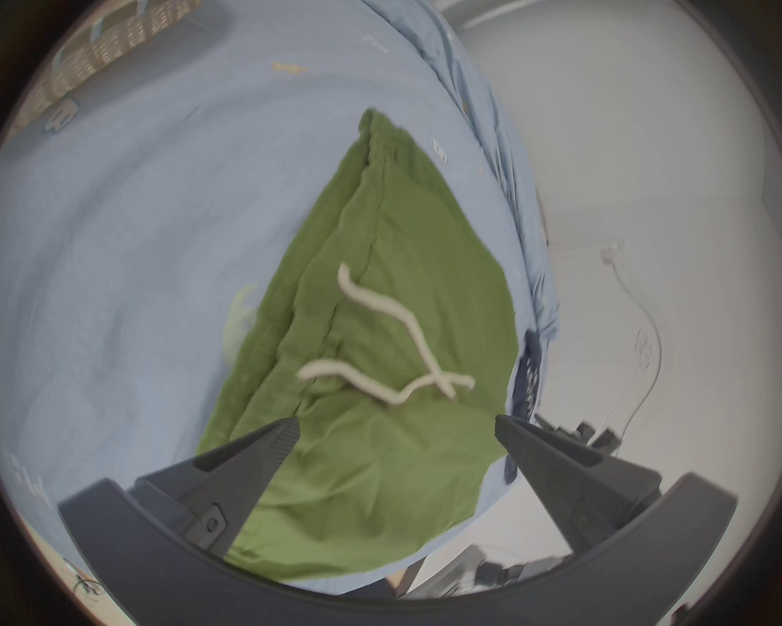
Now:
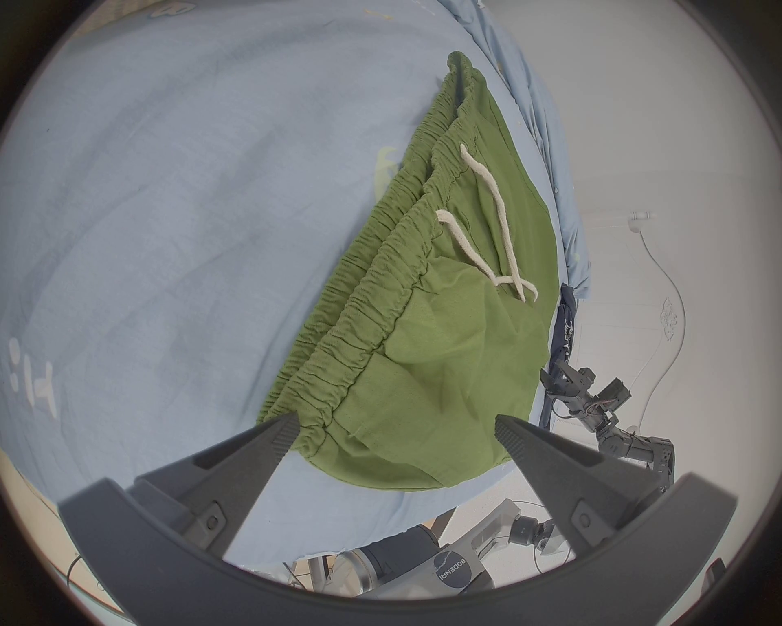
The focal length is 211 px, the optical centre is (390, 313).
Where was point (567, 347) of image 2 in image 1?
[530, 399]
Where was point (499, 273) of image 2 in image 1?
[415, 377]
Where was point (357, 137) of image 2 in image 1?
[209, 286]
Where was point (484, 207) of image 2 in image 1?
[382, 327]
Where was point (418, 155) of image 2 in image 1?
[281, 294]
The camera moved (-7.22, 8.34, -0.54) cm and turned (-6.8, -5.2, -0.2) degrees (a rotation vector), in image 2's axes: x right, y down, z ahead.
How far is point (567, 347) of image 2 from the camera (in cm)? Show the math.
In image 1: (530, 399)
Lens distortion: too large to triangulate
Estimated depth ≈ 47.3 cm
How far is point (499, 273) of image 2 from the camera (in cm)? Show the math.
In image 1: (415, 377)
Lens distortion: too large to triangulate
Estimated depth ≈ 21.1 cm
